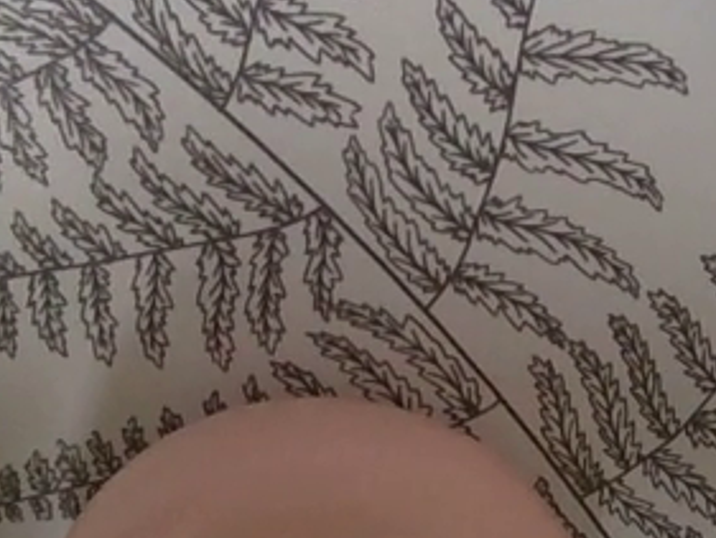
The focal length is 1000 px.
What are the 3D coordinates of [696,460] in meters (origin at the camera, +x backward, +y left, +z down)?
(-0.093, -0.032, 0.018)

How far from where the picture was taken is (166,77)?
0.268 feet

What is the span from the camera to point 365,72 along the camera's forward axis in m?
0.08

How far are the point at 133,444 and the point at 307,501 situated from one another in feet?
0.07

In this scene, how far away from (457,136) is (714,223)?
24 millimetres

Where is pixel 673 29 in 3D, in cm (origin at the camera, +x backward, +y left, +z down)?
(-8.1, -2.5, -1.9)

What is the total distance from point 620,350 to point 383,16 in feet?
0.12

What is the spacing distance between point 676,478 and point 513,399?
18 mm

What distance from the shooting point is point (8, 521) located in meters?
0.10

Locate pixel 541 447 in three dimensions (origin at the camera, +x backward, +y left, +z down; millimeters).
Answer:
(-93, -17, 17)

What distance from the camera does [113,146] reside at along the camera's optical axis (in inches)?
3.29

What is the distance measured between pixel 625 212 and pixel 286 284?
0.03m

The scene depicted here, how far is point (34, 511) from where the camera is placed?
9.5cm

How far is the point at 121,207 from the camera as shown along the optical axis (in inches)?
3.36

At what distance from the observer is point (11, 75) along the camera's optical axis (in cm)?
8.2

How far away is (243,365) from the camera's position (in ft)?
0.30

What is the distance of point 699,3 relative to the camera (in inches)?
3.15
